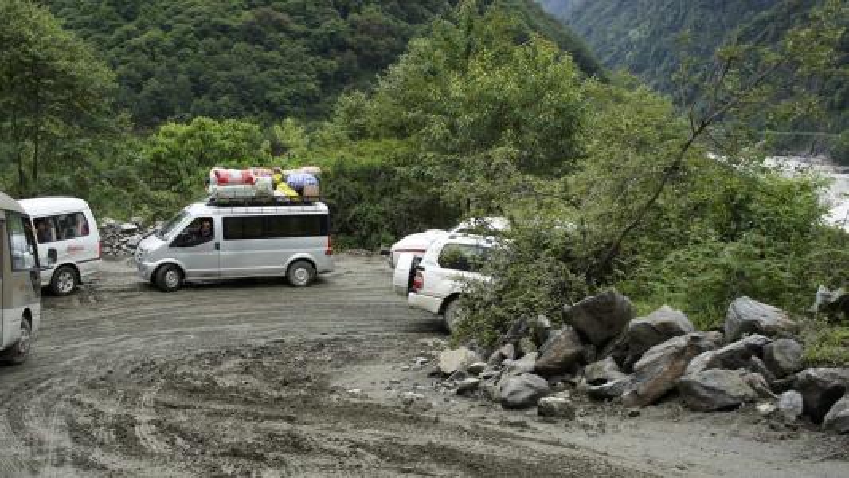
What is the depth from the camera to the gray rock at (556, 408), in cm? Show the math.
Opposite edges: (536, 406), (575, 408)
Real size parallel to the image plane ≈ 40.1 cm
Size in pixels = √((575 - 536)² + (408 - 406)²) = 39 px
Focal length ≈ 870 px
Distance = focal length · real size / size in pixels = 870 · 40.1 / 39 = 894.5 cm
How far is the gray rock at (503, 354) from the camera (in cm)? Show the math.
Opposite edges: (487, 359), (515, 349)
Real size parallel to the image plane ≈ 39.8 cm
Size in pixels = √((515 - 487)² + (359 - 349)²) = 30 px
Distance = focal length · real size / size in pixels = 870 · 39.8 / 30 = 1154.2 cm
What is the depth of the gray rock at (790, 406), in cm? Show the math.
Opposite edges: (790, 389), (790, 423)
Real size parallel to the image plane ≈ 32.4 cm
Size in pixels = 423 - 389 = 34 px
Distance = focal length · real size / size in pixels = 870 · 32.4 / 34 = 829.1 cm
